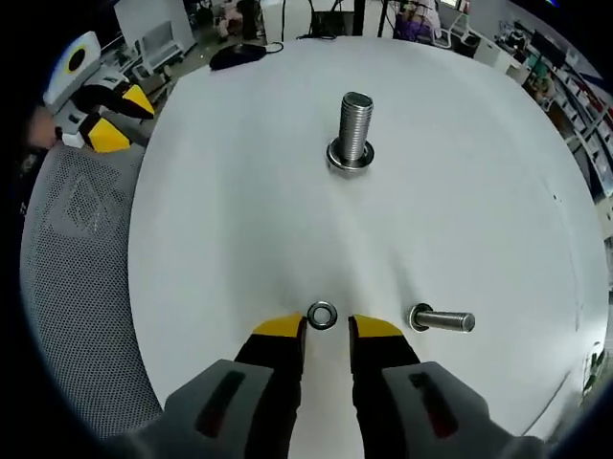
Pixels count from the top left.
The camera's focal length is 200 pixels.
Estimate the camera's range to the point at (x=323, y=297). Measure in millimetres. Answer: About 130mm.
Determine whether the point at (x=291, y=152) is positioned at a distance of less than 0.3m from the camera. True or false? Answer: True.
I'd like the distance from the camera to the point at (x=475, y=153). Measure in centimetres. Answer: About 17.3cm.
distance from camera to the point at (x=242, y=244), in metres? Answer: About 0.143m.
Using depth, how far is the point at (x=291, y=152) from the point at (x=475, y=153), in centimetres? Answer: About 20.9cm.
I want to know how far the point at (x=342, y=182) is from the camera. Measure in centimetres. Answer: About 15.9cm.
